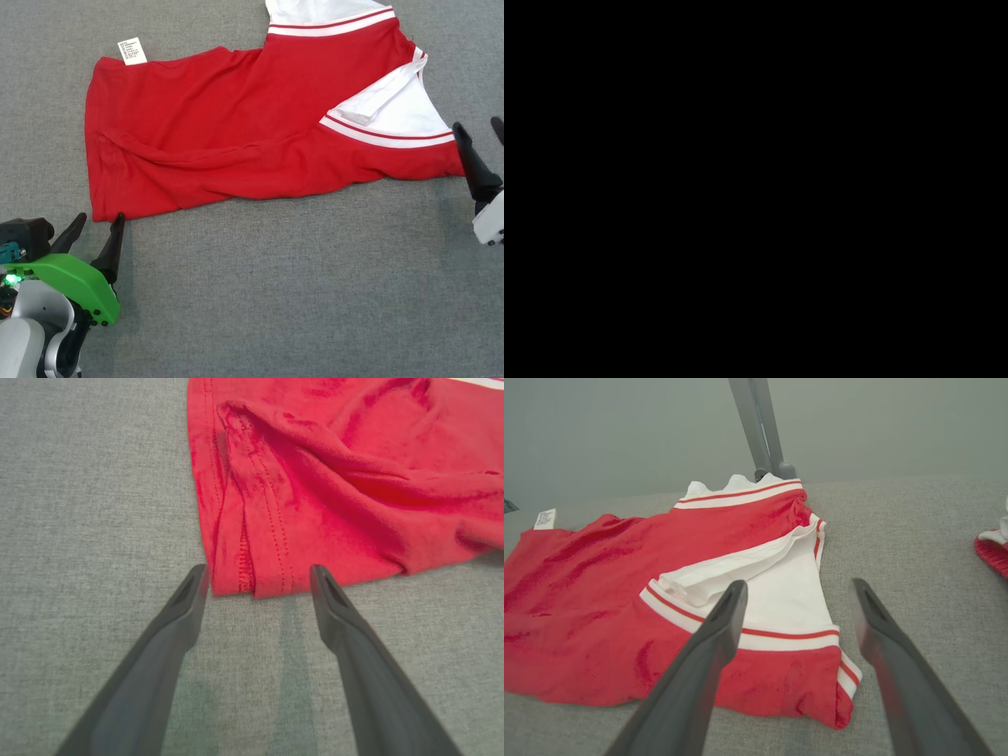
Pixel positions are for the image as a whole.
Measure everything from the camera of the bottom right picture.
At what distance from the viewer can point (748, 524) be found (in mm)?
262

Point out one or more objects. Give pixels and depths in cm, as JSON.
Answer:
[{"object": "white sleeve", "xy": [779, 587], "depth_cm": 20.5}]

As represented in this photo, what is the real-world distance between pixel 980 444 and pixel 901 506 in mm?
365

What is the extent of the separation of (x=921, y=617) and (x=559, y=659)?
0.277 meters

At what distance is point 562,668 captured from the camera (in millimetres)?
209

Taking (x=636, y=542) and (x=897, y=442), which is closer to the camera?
(x=636, y=542)

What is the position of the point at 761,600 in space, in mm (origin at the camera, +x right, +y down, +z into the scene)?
(4, 26, 201)

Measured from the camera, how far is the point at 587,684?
0.194 metres

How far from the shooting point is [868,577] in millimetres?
196

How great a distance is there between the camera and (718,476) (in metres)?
0.660

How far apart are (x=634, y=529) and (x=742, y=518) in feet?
0.407

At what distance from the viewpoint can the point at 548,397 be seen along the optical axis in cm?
56.5

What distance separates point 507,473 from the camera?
813 mm

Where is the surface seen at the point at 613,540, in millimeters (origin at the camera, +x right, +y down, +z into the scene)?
(-155, -29, 302)

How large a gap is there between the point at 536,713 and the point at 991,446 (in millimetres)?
729

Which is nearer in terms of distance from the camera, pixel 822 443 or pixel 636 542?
pixel 636 542

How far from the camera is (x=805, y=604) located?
0.189 meters

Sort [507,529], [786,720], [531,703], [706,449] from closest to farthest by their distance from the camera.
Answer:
[786,720]
[531,703]
[507,529]
[706,449]
